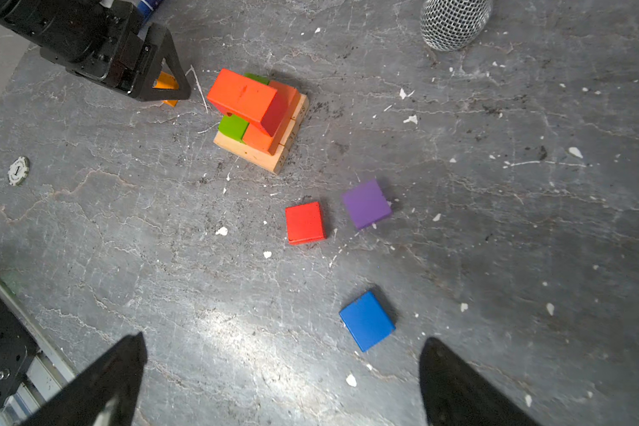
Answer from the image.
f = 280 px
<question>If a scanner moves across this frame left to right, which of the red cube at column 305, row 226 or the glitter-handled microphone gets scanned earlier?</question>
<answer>the red cube</answer>
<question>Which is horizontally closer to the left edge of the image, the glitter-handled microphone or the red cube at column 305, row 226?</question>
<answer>the red cube</answer>
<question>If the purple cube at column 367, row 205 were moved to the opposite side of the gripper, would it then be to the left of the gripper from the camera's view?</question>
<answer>yes</answer>
